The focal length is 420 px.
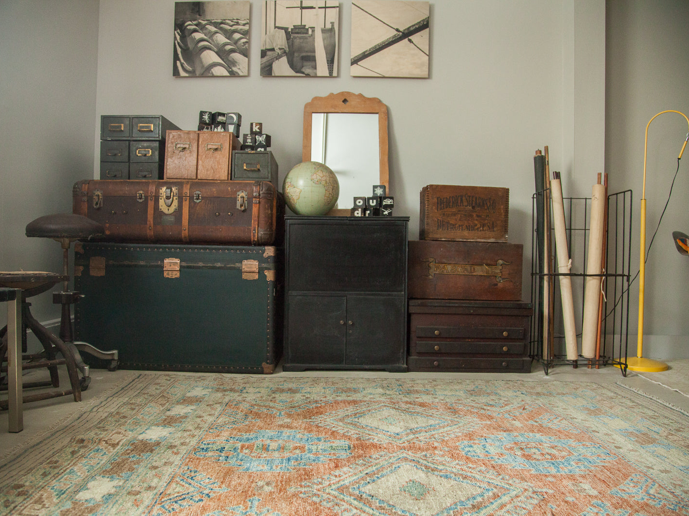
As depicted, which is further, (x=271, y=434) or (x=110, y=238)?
(x=110, y=238)

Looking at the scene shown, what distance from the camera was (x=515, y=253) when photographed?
10.1ft

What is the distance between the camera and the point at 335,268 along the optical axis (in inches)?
113

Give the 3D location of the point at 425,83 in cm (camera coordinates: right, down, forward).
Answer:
(68, -147, 357)

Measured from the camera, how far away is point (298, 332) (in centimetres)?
284

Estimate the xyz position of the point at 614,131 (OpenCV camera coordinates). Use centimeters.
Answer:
(223, -105, 355)

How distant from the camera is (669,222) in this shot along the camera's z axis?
3576 mm

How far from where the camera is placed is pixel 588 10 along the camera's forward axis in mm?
3421

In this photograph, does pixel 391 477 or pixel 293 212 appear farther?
pixel 293 212

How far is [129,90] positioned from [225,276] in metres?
2.02

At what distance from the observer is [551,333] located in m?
3.06

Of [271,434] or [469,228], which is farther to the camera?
[469,228]

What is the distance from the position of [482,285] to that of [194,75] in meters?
2.88

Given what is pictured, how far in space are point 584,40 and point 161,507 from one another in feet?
13.5

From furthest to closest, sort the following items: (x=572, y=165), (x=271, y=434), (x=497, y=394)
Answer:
(x=572, y=165) → (x=497, y=394) → (x=271, y=434)

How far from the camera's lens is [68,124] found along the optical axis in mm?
3196

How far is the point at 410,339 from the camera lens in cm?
294

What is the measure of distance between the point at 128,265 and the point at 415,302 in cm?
194

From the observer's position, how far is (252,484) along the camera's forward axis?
4.49 feet

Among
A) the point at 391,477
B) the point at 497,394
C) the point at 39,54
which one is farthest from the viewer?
the point at 39,54

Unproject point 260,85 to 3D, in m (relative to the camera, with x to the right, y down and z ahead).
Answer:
(-0.71, -1.46, 3.54)

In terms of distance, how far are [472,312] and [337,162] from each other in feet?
5.20

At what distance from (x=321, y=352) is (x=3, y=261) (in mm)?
2073
